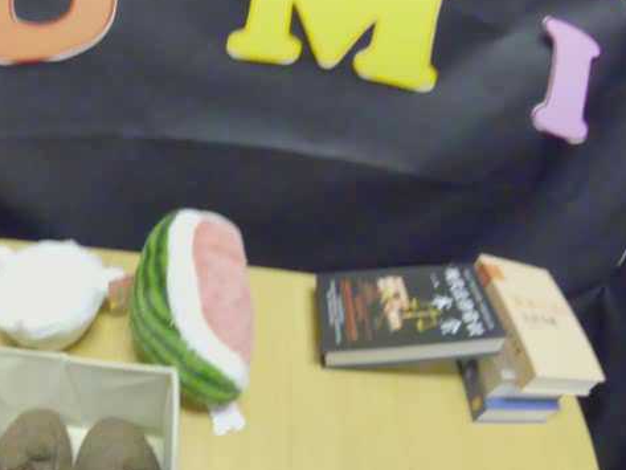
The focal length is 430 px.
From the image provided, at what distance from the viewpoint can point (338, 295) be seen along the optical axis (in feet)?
2.065

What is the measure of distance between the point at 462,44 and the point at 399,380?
652 millimetres

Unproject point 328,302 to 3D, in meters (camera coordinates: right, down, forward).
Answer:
(0.025, 0.111, 0.619)

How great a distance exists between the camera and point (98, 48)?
1.872 ft

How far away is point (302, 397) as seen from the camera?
1.629ft

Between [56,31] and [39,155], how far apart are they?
0.267m

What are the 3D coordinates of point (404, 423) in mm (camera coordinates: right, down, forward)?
(136, 268, 504)

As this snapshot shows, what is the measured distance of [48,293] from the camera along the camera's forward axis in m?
0.408

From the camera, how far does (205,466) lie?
1.216 feet

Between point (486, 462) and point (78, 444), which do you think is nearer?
point (78, 444)

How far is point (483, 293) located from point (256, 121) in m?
0.472

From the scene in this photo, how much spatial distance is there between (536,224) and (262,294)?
0.677 metres

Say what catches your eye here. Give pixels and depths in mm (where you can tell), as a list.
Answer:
- wooden table [405, 457]: 453 mm
- watermelon-slice plush [195, 306]: 413 mm
- white plush toy [48, 294]: 406 mm
- open pale fabric storage box [166, 444]

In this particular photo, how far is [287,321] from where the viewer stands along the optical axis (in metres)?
0.623

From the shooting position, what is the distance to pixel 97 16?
0.541 m

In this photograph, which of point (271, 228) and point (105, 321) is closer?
point (105, 321)

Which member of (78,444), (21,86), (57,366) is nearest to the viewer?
(57,366)

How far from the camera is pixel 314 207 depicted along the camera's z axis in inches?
31.39
